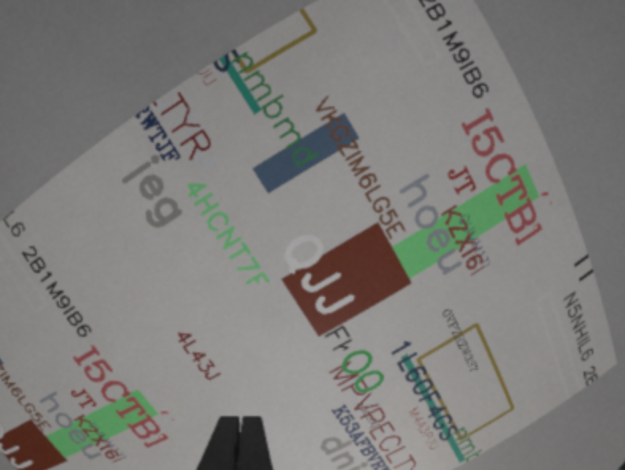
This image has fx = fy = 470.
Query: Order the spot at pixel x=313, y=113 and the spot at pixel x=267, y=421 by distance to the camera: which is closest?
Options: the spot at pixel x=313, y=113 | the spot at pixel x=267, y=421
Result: the spot at pixel x=313, y=113
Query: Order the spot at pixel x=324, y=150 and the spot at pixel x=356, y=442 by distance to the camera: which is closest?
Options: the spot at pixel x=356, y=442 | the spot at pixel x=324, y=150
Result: the spot at pixel x=324, y=150
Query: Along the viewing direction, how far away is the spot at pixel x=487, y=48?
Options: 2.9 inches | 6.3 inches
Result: 6.3 inches
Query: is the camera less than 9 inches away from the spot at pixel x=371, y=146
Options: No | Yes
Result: Yes
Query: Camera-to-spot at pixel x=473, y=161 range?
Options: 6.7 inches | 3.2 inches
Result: 6.7 inches
